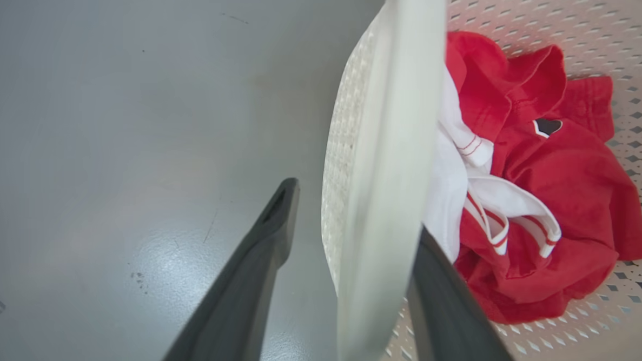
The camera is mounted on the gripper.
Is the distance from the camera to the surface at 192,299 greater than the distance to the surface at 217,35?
Yes.
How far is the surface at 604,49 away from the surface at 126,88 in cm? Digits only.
32.6
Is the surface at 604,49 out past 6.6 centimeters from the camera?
Yes.
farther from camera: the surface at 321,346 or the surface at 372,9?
surface at 321,346
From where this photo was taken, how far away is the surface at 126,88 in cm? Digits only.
17.1
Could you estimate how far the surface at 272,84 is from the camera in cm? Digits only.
19.0
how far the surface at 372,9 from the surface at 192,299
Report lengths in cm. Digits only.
26.2
